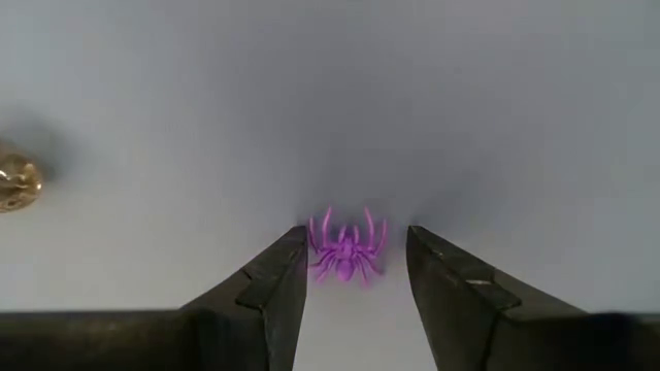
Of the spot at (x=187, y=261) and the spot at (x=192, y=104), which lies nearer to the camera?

The spot at (x=192, y=104) is nearer the lens.

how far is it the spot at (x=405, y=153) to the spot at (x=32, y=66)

Somewhere around 96 millimetres.

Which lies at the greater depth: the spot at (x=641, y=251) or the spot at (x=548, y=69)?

The spot at (x=641, y=251) is further away.

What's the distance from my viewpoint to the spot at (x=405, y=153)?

I'd say 94 millimetres.

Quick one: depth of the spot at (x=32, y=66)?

About 80 millimetres.

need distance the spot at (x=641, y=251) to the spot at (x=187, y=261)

About 154 millimetres, straight-line.

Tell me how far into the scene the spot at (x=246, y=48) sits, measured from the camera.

Somewhere near 80 millimetres.

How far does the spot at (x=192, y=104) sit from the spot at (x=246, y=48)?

20 millimetres

